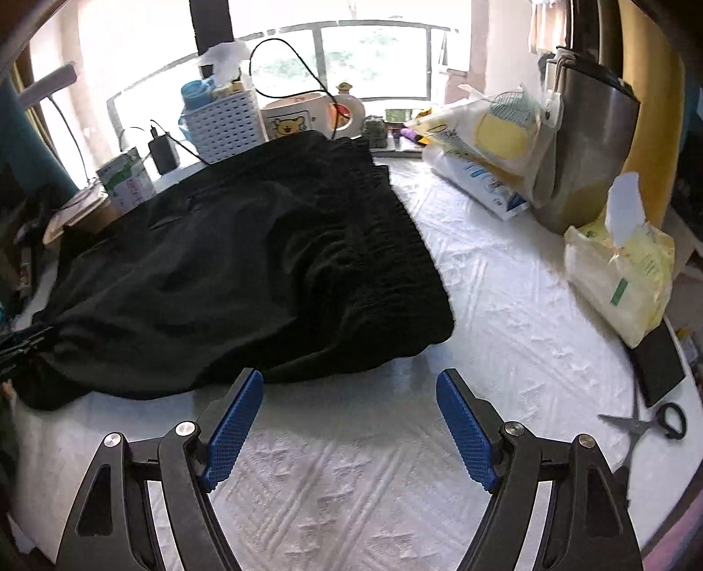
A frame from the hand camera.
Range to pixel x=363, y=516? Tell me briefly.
Its depth is about 4 inches.

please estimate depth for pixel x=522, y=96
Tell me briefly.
6 inches from the camera.

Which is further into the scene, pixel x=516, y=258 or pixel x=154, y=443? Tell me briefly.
Probably pixel x=516, y=258.

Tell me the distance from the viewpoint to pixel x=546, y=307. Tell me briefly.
Close to 6 inches.

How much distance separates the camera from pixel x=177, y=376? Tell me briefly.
The depth is 5 inches.

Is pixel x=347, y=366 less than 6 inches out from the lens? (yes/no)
yes

